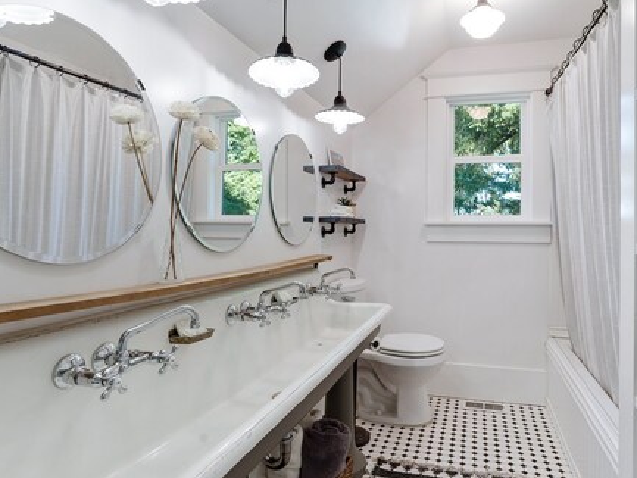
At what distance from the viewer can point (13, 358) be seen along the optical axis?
2.92 ft

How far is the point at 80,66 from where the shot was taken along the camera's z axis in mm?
1086

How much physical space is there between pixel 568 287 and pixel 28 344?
255cm

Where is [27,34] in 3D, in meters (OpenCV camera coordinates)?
(-0.65, -0.46, 0.98)

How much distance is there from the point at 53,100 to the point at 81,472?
0.87 meters

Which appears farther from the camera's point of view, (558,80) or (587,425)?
(558,80)

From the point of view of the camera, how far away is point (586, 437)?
1.67 metres

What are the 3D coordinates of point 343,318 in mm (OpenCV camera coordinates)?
(155, 439, 2199)

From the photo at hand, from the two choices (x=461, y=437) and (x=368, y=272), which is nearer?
(x=461, y=437)

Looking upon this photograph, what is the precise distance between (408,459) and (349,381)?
54 cm

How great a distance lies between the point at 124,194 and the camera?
1.22 metres

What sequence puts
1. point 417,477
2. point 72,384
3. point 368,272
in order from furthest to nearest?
1. point 368,272
2. point 417,477
3. point 72,384

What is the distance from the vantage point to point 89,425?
1020 millimetres

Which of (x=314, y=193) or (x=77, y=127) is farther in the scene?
(x=314, y=193)

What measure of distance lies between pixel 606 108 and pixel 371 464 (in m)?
2.07

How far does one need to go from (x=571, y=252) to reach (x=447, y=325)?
1.08 m

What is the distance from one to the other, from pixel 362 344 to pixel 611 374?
1.11 metres

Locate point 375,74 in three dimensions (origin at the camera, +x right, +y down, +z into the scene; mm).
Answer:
(399, -1106, 2578)

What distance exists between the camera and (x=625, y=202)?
1.15 m

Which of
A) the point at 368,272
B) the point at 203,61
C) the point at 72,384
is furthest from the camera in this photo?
the point at 368,272

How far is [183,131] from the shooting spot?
1425 mm

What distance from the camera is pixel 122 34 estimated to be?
1207 mm

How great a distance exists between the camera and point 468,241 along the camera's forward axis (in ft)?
9.22
